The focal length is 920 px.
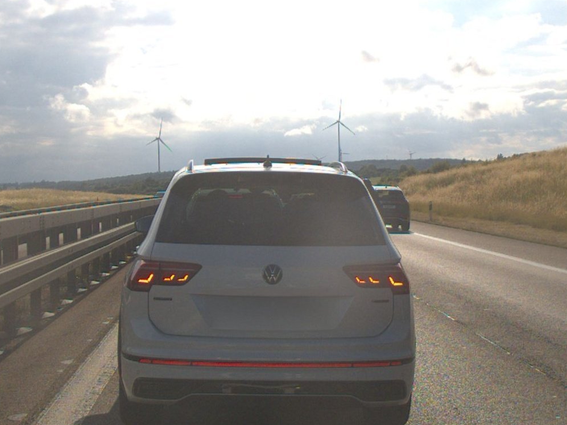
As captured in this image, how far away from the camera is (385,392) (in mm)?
5062

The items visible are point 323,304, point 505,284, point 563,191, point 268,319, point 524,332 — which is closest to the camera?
point 268,319

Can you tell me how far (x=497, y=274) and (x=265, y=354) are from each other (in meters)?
12.3

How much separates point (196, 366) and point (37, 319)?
233 inches

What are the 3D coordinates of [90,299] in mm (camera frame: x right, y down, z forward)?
(-2727, 1160, 12869)

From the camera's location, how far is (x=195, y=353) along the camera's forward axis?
5230 millimetres

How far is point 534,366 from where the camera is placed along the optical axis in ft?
26.3

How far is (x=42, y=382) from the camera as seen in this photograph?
23.3 ft

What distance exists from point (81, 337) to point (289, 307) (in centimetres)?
468

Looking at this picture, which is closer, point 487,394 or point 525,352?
point 487,394

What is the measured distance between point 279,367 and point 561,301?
28.5ft

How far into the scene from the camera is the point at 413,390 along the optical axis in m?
5.05

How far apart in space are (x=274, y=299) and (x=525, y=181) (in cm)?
5737

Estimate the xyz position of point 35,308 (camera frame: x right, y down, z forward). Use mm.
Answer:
(-3117, 1151, 11463)

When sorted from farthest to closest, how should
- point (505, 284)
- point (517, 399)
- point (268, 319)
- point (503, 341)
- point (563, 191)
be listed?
point (563, 191) → point (505, 284) → point (503, 341) → point (517, 399) → point (268, 319)

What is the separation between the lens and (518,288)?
563 inches

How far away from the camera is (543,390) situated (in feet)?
23.4

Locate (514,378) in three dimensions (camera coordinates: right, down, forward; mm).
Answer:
(1831, 1260, 7430)

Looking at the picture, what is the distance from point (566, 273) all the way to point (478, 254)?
4.81m

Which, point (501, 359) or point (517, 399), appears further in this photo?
point (501, 359)

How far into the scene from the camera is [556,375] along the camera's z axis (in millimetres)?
7659

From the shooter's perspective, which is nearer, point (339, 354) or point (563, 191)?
point (339, 354)

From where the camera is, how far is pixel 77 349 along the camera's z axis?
28.0 ft
